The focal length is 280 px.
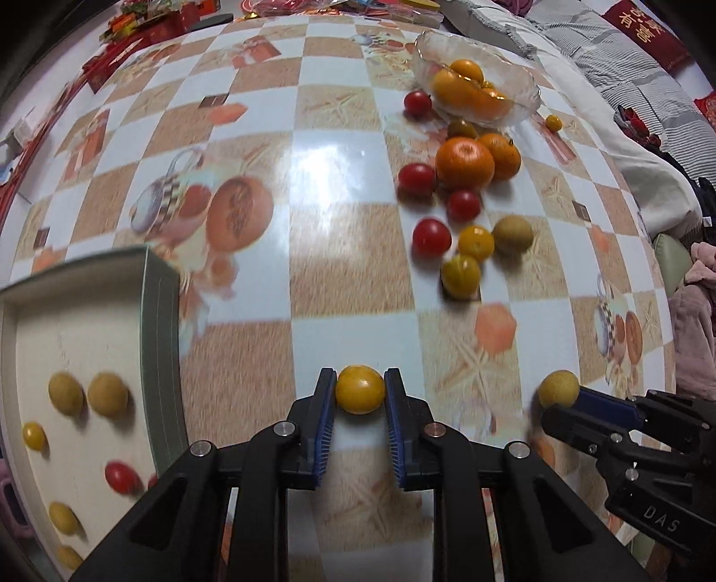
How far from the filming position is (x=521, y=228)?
0.140 metres

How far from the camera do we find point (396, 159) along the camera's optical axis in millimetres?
165

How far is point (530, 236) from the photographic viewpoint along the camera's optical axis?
0.141 m

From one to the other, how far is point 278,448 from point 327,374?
48mm

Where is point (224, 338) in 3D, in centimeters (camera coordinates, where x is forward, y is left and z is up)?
(12.5, 6.8, -1.6)

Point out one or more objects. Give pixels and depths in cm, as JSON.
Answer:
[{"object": "tan fruit", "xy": [513, 233], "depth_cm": 14.0}, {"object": "yellow cherry tomato", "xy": [360, 391], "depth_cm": 11.0}, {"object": "open box tray", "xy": [159, 314], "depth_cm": 10.3}]

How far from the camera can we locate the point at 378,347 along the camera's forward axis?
0.443ft

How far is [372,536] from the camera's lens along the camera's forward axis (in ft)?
0.361

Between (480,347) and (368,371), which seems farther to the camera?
(480,347)

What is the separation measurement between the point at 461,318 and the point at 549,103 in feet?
1.219

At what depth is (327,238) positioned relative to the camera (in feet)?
0.475

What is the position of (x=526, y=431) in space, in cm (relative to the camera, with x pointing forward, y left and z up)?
(13.5, -10.2, -7.8)

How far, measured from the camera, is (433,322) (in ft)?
0.466

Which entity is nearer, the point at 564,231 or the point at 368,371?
the point at 368,371

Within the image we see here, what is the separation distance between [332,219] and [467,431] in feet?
0.456

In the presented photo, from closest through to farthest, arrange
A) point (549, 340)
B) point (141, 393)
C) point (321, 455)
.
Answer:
point (321, 455) → point (141, 393) → point (549, 340)

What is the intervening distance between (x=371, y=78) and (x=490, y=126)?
0.115 meters

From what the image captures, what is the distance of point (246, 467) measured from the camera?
0.199 feet
